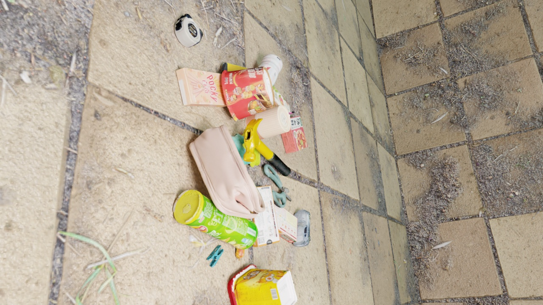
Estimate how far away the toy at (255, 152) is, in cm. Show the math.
Opposite edges: (242, 143), (259, 165)
Real span parallel to the image plane ≈ 7.5 cm
Span in the image = √((259 - 242)² + (165 - 143)²) = 28 px
Focal length ≈ 390 px
Distance from the camera = focal length · real span / span in the image = 390 · 7.5 / 28 = 104.5 cm
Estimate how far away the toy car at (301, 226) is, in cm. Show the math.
Opposite edges: (302, 209), (301, 246)
Real span parallel to the image plane ≈ 11.5 cm
Span in the image = √((302 - 301)² + (246 - 209)²) = 37 px
Distance from the camera = focal length · real span / span in the image = 390 · 11.5 / 37 = 121.2 cm
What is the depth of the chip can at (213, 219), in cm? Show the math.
Opposite edges: (175, 200), (255, 240)
Real span parallel to the image plane ≈ 19.5 cm
Span in the image = √((255 - 175)² + (240 - 200)²) = 89 px
Distance from the camera = focal length · real span / span in the image = 390 · 19.5 / 89 = 85.4 cm
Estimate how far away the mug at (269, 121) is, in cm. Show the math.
Opposite edges: (246, 124), (288, 110)
Real span parallel to the image plane ≈ 12.7 cm
Span in the image = √((288 - 246)² + (124 - 110)²) = 44 px
Distance from the camera = focal length · real span / span in the image = 390 · 12.7 / 44 = 112.6 cm
